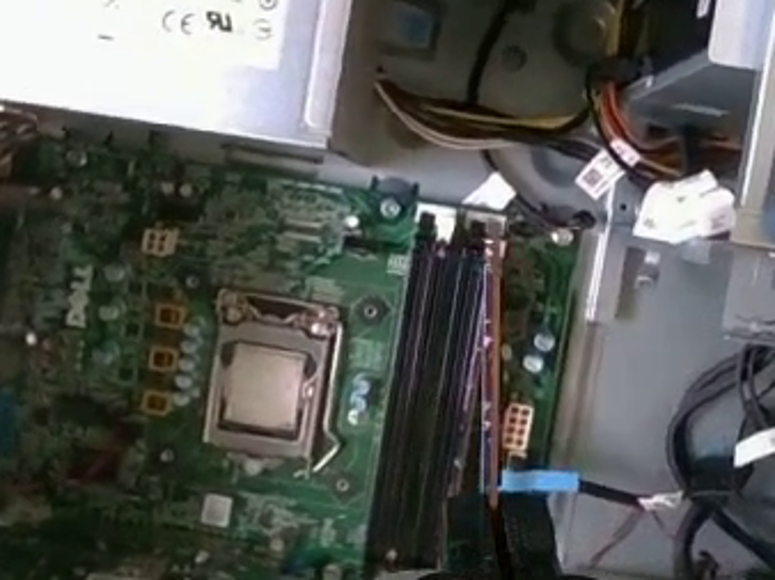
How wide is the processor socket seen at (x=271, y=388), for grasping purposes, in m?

0.05 meters

